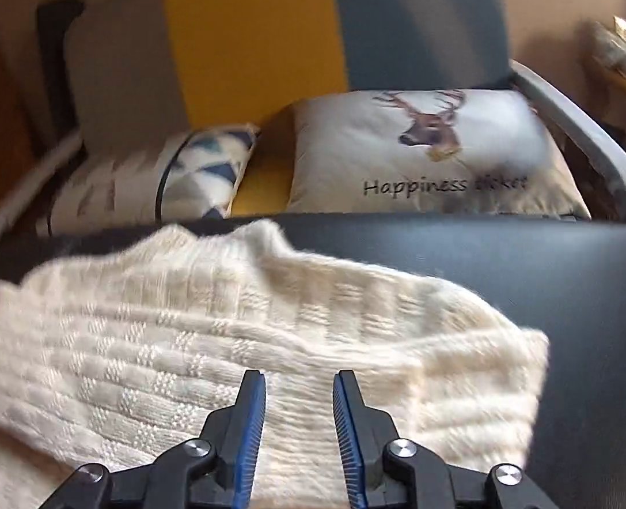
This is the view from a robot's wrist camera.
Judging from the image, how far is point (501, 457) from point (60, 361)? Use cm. 27.7 cm
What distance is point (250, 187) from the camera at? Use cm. 70.5 cm
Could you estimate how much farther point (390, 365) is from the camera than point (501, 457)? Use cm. 4.7 cm
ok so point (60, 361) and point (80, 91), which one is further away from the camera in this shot point (80, 91)
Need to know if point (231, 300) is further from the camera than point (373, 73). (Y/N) N
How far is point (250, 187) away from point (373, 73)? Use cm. 35.9 cm
